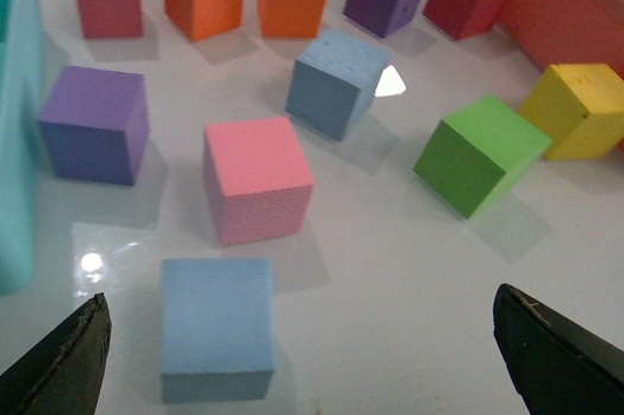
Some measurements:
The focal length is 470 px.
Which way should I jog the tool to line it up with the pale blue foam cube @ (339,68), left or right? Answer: Right.
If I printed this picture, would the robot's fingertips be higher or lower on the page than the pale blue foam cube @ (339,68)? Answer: Lower.
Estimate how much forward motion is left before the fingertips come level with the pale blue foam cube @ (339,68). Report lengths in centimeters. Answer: 29.2cm.
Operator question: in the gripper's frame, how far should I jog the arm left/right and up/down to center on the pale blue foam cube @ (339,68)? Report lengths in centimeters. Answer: Right 6.5cm, down 3.3cm.
